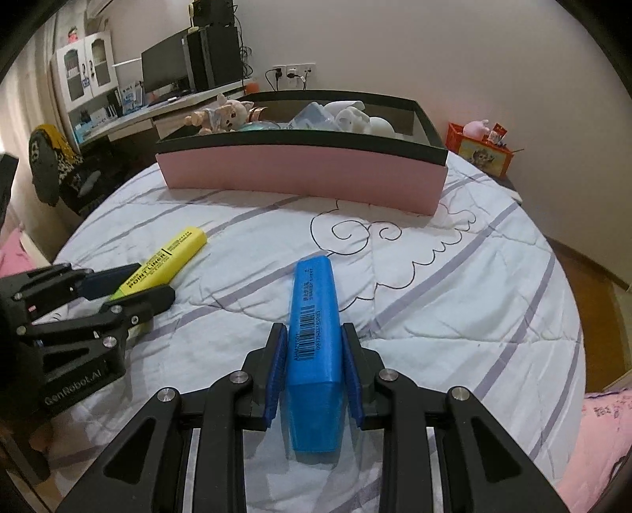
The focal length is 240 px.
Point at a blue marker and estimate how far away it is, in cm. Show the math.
Location: (315, 341)
Edge pixels: (288, 354), (341, 354)
Apparent size = 341 - 288 = 53 px
Real size ≈ 2.3 cm
Distance from the camera = focal length * real size / apparent size = 240 * 2.3 / 53 = 10.4 cm
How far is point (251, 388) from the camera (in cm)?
7.4
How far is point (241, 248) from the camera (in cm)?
16.2
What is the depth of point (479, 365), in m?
0.10
